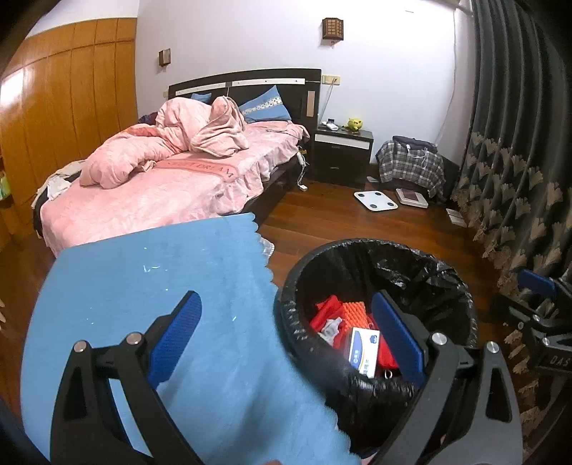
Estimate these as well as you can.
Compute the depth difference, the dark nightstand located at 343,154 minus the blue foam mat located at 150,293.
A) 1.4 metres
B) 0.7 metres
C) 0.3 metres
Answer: A
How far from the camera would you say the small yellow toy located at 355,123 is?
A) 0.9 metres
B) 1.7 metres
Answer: B
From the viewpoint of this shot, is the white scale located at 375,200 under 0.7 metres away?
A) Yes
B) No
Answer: B
